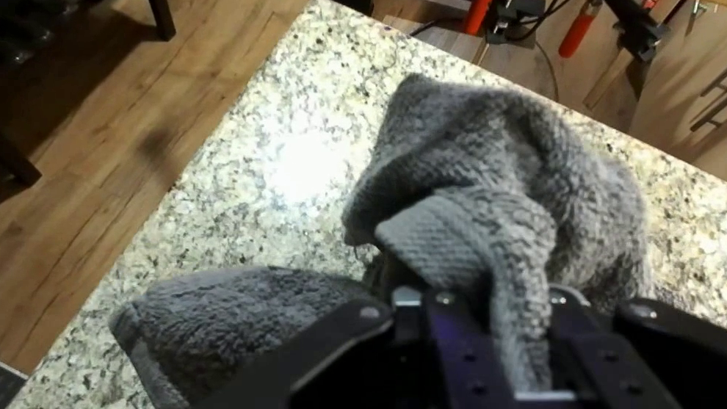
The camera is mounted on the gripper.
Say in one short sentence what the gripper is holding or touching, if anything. The gripper is holding a gray cloth that looks like a towel.
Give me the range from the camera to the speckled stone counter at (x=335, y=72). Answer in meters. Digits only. 0.49
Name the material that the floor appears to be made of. Wood
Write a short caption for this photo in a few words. Robot gripper with a gray towel over a granite countertop
